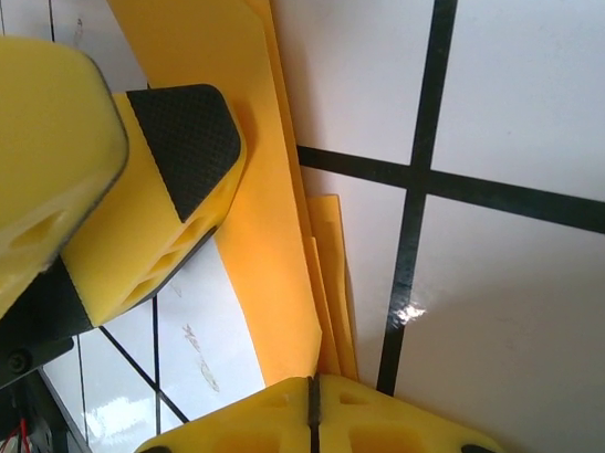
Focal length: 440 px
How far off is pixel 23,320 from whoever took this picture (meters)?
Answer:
Somewhere near 0.110 meters.
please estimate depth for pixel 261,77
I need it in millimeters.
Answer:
The camera is 90 millimeters from pixel 261,77.
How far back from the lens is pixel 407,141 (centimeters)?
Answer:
The camera is 7.3 centimeters from pixel 407,141.
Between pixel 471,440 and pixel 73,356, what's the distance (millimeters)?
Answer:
Best guess: 258 millimeters.
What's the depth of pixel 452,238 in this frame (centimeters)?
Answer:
About 6.9 centimeters.
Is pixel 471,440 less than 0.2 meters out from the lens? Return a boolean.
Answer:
true
